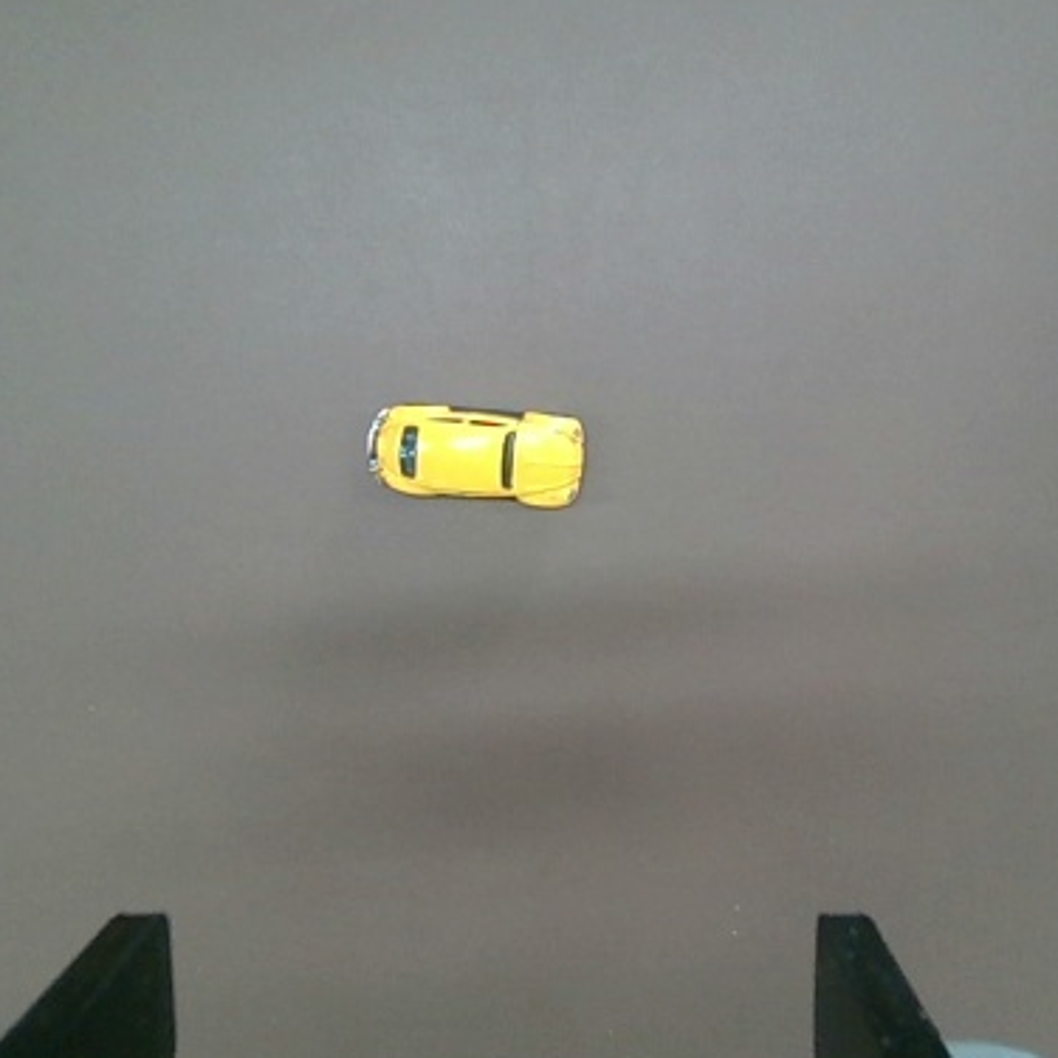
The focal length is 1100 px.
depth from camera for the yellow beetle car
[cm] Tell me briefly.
The distance between the lens and the yellow beetle car is 55.1 cm.
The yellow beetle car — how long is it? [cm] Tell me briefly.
From one end to the other, the yellow beetle car is roughly 11.0 cm.
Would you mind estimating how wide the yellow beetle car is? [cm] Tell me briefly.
The real width of the yellow beetle car is roughly 4.7 cm.
